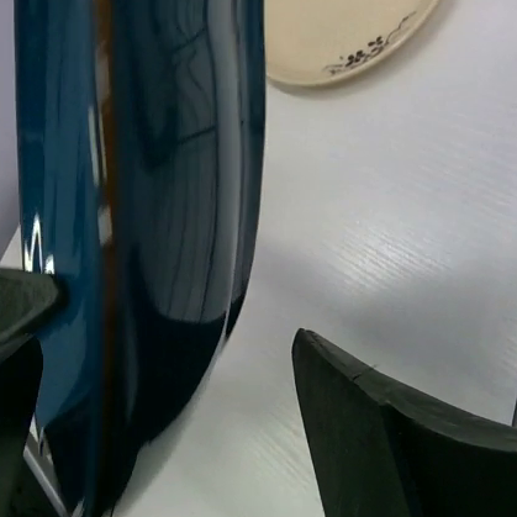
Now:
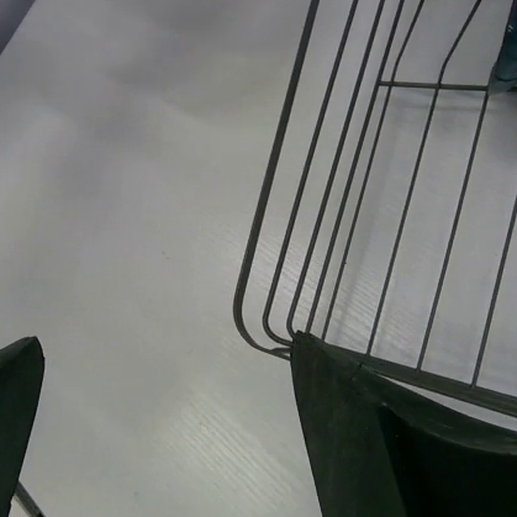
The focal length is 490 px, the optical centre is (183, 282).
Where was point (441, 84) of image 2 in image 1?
out of view
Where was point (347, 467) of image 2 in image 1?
on the gripper
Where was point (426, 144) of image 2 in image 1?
out of view
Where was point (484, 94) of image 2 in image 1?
out of view
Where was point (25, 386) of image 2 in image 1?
on the gripper
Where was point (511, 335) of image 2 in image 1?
out of view
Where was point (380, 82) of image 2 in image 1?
out of view
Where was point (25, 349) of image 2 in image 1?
on the gripper
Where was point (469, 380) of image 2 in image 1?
out of view
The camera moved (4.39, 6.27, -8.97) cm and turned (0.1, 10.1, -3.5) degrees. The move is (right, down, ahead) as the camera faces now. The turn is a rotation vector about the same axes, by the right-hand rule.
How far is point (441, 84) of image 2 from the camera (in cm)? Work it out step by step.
In image 1: out of view, so can't triangulate
Depth: about 34.3 cm
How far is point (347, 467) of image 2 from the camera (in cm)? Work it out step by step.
In image 1: it moves with the camera, so can't triangulate
Depth: about 10.2 cm
